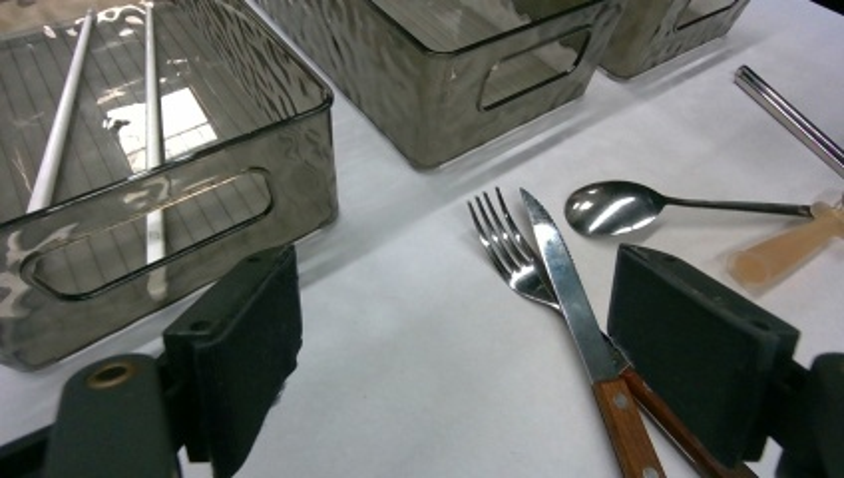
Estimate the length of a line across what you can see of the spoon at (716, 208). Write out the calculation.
Real size: about 14.2 cm
Edges: (566, 208), (809, 208)
Size in pixels = 809 - 566 = 243 px
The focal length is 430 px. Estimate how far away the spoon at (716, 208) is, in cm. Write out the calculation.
Depth = focal length * real size / size in pixels = 430 * 14.2 / 243 = 25.1 cm
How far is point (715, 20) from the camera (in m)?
0.337
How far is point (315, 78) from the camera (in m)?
0.175
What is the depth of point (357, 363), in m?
0.187
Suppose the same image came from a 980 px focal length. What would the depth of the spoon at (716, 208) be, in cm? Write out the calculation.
Depth = focal length * real size / size in pixels = 980 * 14.2 / 243 = 57.3 cm
